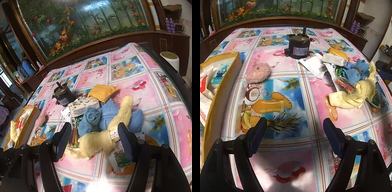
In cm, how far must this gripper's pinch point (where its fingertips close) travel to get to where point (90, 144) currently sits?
4.8

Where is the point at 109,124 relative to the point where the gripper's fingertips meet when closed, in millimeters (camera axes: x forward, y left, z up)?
(29, -25, -9)

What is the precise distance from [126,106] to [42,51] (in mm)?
1704

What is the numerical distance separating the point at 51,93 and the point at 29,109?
16.0 centimetres

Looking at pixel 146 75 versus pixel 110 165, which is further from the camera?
pixel 146 75

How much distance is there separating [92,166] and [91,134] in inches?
3.04

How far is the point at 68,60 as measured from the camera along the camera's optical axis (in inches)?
51.93

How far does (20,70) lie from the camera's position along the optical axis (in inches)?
53.58

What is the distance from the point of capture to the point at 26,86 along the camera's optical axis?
1753 mm

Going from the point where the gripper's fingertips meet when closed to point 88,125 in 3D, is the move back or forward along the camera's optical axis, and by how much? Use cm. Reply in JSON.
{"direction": "forward", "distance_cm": 4.6}

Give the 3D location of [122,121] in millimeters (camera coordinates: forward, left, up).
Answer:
(150, -47, -44)

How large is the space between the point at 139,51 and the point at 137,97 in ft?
0.911

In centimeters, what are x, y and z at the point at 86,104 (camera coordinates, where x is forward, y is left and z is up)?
(21.7, 2.2, -2.0)

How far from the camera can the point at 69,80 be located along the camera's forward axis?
0.460m

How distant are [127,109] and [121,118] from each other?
0.070ft

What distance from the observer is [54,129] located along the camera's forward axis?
263 mm

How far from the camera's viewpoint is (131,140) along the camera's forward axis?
7.7 cm

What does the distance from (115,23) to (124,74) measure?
1.119 metres

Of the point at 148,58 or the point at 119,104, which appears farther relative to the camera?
the point at 148,58

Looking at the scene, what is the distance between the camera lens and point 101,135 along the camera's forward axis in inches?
5.86

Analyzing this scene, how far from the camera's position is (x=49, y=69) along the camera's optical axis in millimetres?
1450

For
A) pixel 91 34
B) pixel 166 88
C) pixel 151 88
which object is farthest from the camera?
pixel 91 34

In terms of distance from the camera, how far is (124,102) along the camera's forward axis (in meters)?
0.177

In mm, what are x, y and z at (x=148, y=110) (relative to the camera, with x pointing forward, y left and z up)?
(184, -122, -33)

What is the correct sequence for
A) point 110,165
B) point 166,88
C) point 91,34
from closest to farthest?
point 110,165 < point 166,88 < point 91,34

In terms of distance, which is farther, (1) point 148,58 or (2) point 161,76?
(1) point 148,58

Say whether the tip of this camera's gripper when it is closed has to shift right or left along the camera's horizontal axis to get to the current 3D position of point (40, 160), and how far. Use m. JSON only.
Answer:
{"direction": "left", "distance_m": 0.041}
